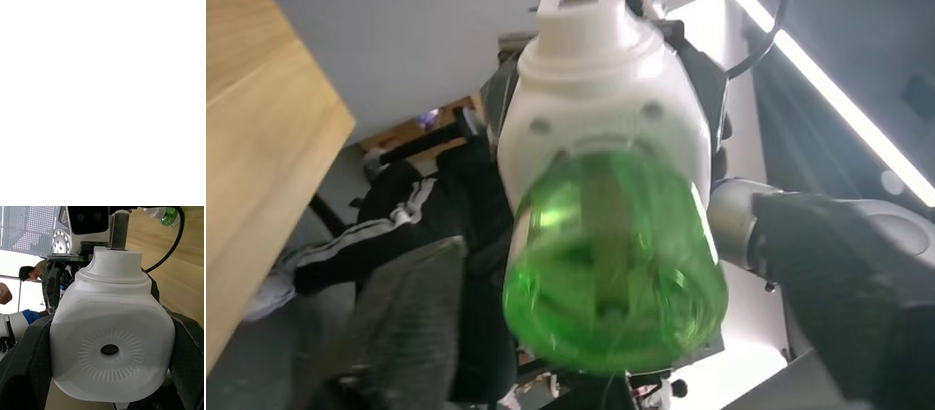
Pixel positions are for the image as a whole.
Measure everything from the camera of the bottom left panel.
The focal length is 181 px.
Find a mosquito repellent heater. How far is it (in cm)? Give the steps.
Location: (110, 345)
Opposite edges: (52, 321), (173, 329)
Apparent size = √((173 − 52)² + (329 − 321)²) = 121 px
Actual size ≈ 5.3 cm
Distance = focal length × actual size ÷ apparent size = 181 × 5.3 ÷ 121 = 7.9 cm
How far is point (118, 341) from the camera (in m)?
0.081
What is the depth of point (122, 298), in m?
0.076
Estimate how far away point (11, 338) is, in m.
0.319
